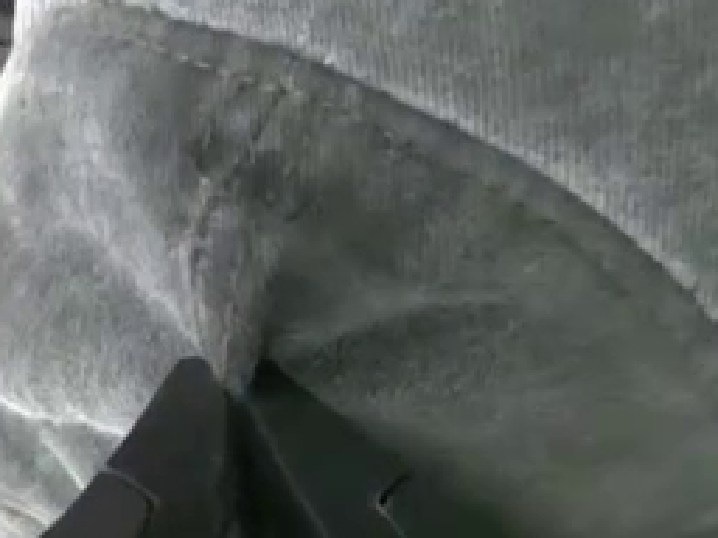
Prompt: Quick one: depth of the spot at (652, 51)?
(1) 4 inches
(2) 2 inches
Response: 1

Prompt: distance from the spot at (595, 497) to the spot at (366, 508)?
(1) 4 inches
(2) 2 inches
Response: 2

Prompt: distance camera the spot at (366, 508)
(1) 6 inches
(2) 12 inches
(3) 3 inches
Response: 3

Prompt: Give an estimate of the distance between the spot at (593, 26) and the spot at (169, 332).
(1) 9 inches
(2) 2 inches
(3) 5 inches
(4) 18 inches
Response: 2

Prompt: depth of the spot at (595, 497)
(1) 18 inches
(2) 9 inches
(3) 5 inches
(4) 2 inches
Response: 3

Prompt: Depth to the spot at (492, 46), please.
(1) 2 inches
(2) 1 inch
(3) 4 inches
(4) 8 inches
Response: 3

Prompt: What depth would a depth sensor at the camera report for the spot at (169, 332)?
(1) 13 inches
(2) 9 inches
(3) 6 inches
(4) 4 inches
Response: 4

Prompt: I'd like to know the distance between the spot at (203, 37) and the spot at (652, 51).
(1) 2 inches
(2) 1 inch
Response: 1

